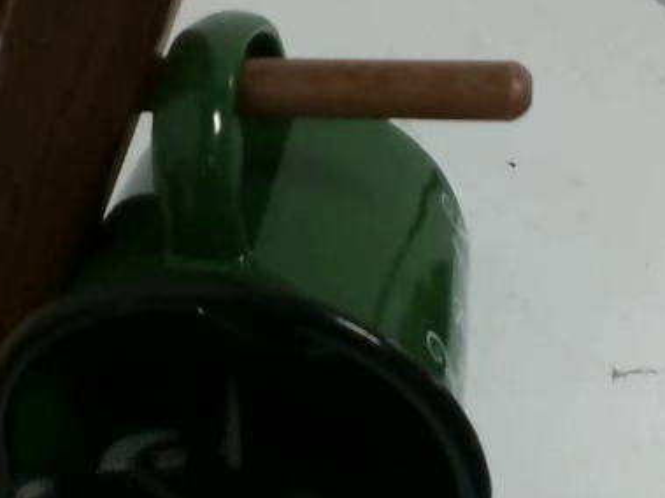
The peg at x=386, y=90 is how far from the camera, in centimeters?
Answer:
The peg at x=386, y=90 sits about 16.1 centimeters away.
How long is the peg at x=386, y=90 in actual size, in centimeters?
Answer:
Estimated 4.5 centimeters.
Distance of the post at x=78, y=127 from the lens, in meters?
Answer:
Around 0.170 meters.
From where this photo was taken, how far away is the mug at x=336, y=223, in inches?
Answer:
Looks like 7.2 inches.
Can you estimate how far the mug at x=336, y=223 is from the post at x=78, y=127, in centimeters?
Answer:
My estimate is 4.6 centimeters.
